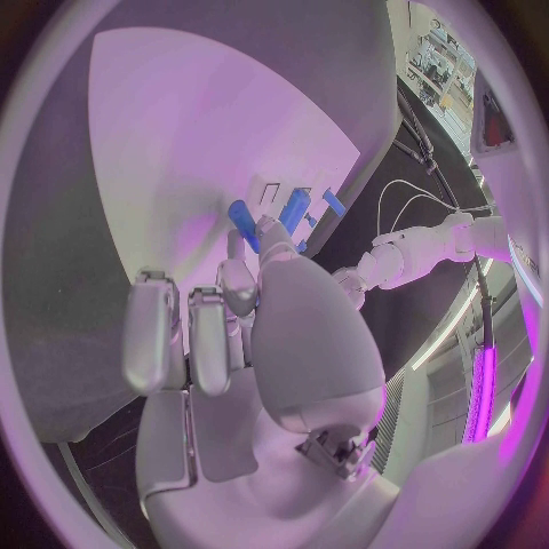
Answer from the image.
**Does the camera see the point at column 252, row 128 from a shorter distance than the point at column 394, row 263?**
yes

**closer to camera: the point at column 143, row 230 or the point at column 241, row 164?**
the point at column 143, row 230

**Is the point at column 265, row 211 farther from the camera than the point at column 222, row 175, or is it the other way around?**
the point at column 265, row 211

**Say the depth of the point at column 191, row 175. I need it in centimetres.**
8.0 centimeters

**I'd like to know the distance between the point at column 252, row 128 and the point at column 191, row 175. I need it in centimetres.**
4.7 centimeters

